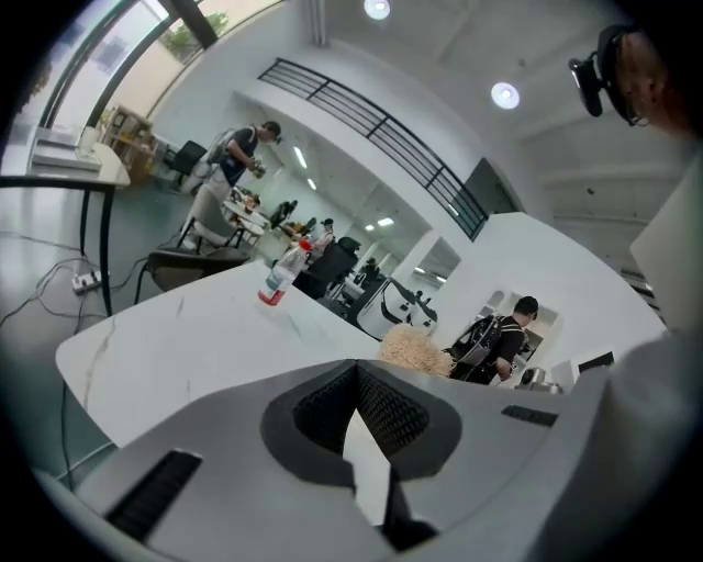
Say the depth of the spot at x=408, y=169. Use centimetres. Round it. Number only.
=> 292
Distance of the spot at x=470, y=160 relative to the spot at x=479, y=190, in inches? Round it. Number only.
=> 29
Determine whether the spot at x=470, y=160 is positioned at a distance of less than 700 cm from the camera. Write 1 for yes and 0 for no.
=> 1
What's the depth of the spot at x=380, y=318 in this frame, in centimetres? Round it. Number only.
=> 218
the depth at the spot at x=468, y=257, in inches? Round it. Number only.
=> 121
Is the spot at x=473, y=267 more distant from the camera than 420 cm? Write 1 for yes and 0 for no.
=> 0
